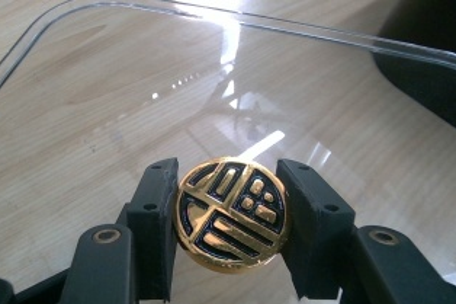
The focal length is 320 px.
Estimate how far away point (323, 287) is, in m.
0.079
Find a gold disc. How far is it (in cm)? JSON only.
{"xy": [230, 216], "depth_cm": 9.0}
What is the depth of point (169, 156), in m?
0.180
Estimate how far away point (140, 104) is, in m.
0.198
